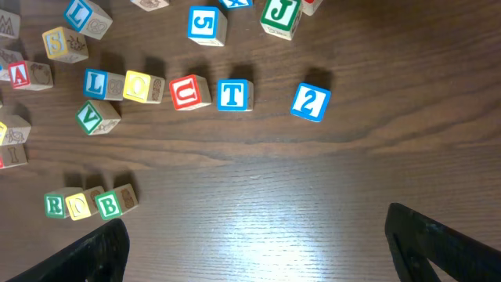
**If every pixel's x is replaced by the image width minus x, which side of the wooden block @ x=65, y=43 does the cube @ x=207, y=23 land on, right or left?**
left

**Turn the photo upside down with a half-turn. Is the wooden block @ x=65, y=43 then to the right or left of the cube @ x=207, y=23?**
right

